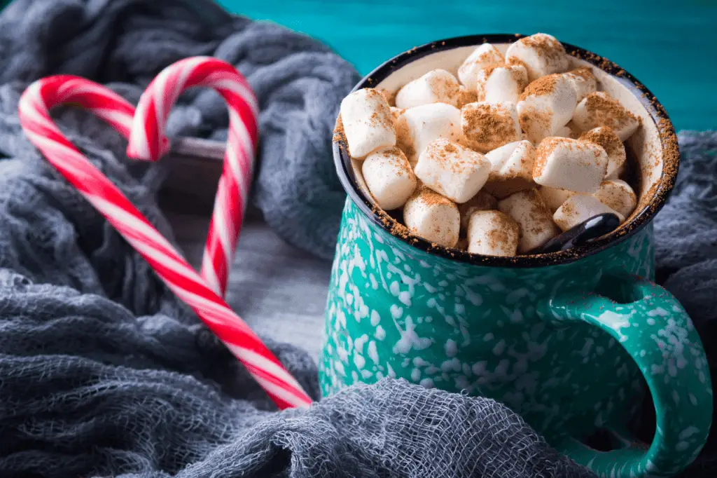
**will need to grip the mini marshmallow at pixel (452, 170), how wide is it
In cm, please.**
1.3

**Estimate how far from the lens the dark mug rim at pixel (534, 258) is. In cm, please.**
26.5

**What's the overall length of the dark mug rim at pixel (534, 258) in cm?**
8.5

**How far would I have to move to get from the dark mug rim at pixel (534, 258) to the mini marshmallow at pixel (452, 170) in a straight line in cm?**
2.9

